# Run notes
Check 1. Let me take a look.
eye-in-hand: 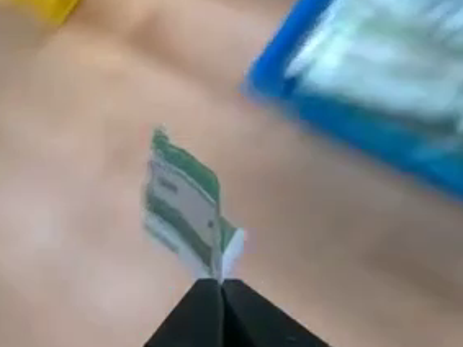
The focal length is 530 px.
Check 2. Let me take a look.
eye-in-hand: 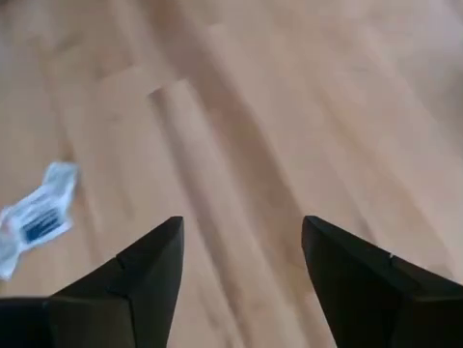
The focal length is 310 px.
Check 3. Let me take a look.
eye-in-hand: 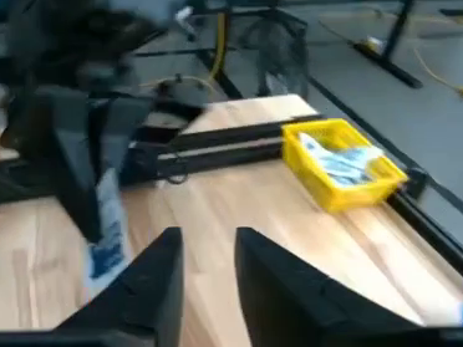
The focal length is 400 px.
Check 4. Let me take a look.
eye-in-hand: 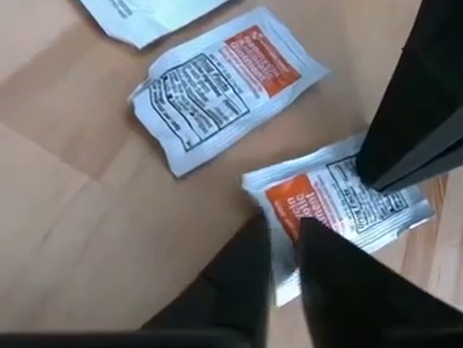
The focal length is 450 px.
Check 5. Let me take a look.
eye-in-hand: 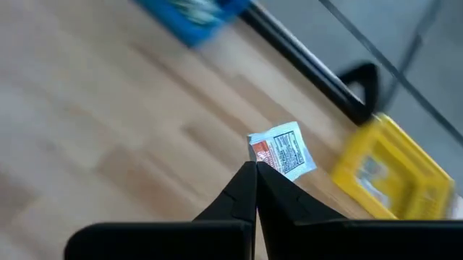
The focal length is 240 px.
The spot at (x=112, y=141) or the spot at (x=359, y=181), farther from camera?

The spot at (x=359, y=181).

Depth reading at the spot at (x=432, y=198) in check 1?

It's 27.7cm away.

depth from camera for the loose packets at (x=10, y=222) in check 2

The camera is 28.4cm from the loose packets at (x=10, y=222) in check 2.

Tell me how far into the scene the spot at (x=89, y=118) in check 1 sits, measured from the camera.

The spot at (x=89, y=118) in check 1 sits about 35.9cm away.

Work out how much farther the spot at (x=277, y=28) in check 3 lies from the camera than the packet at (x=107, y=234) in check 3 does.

Roughly 200.6cm farther from the camera.

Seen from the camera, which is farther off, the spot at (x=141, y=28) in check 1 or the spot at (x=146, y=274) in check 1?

The spot at (x=141, y=28) in check 1 is the farther one.

